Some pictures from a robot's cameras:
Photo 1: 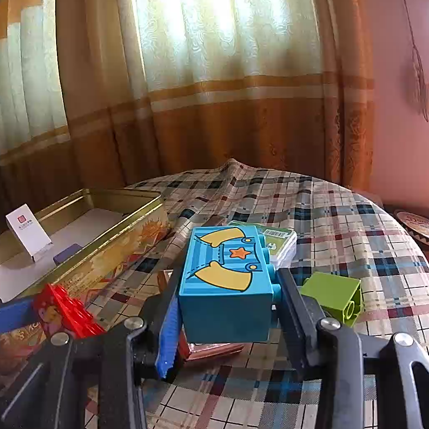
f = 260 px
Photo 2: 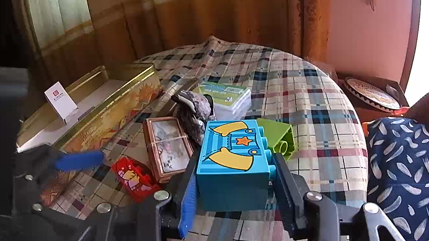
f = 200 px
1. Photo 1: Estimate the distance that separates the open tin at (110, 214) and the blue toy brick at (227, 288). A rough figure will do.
34 cm
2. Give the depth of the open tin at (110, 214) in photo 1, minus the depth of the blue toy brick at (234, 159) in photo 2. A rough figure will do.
27 cm
